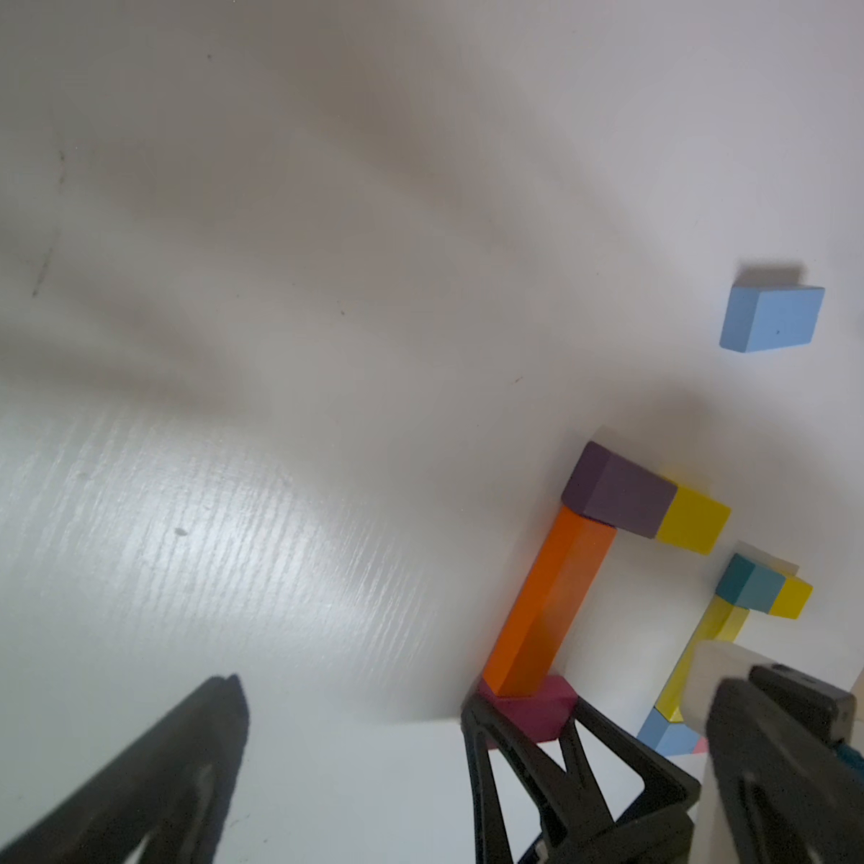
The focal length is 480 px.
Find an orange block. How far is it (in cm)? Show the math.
Location: (568, 562)
Opposite edges: (502, 696), (588, 520)
Apparent span = √((588 − 502)² + (696 − 520)²) = 196 px
Physical span ≈ 8.9 cm
Distance = focal length × physical span ÷ apparent span = 480 × 8.9 ÷ 196 = 21.8 cm
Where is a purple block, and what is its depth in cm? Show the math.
Location: (616, 493)
Opposite edges: (604, 523), (634, 463)
Apparent span = √((634 − 604)² + (523 − 463)²) = 67 px
Physical span ≈ 2.9 cm
Distance = focal length × physical span ÷ apparent span = 480 × 2.9 ÷ 67 = 20.8 cm
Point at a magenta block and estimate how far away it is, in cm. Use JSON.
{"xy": [539, 712], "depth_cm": 24.1}
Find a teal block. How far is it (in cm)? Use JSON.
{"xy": [750, 583], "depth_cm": 32.5}
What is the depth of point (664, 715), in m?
0.337
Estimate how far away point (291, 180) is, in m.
0.128
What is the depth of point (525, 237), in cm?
16.9
